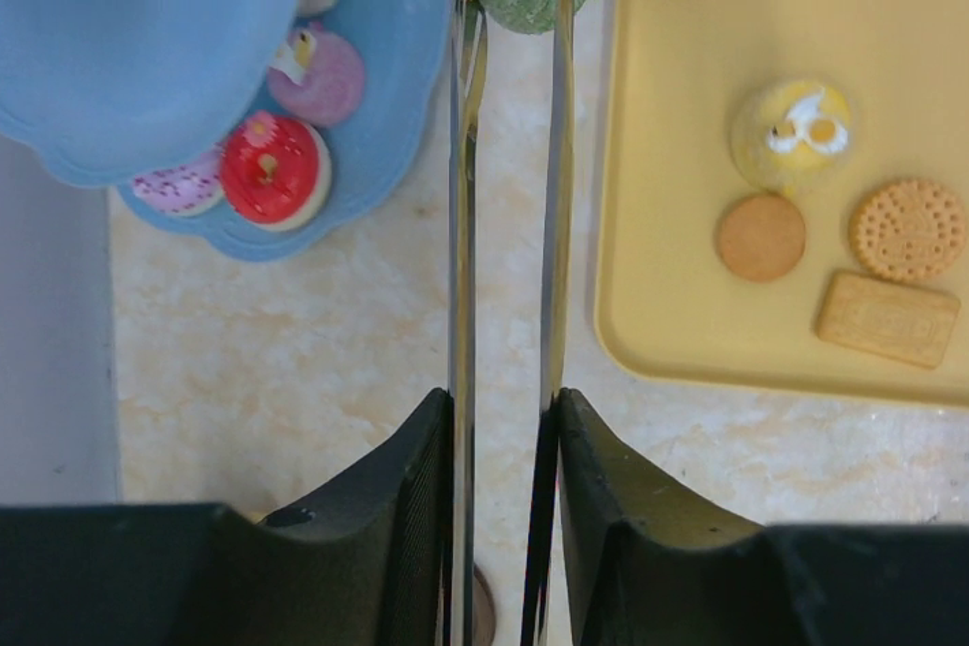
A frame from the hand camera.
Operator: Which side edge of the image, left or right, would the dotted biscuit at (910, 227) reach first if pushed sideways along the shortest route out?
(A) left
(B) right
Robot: (B) right
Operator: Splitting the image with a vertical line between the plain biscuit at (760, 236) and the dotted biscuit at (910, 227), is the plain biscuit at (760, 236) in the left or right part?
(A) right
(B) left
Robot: (B) left
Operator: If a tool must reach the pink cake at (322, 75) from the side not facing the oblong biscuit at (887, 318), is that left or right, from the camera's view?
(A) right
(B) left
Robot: (B) left
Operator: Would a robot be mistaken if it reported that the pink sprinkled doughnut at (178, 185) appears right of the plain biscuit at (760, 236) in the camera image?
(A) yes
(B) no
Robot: (A) yes
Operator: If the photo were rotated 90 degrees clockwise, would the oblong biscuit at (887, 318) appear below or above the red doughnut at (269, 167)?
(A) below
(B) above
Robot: (A) below
